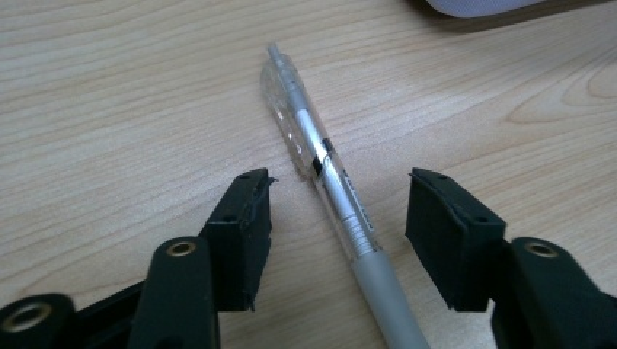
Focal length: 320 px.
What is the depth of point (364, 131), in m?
0.129
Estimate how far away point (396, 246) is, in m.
0.111
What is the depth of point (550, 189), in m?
0.123
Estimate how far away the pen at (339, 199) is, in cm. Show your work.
True size ≈ 1.1 cm
Endpoints: (325, 207), (356, 192)
Apparent size = √((356 - 325)² + (207 - 192)²) = 34 px
Distance = focal length · true size / apparent size = 320 · 1.1 / 34 = 10.4 cm
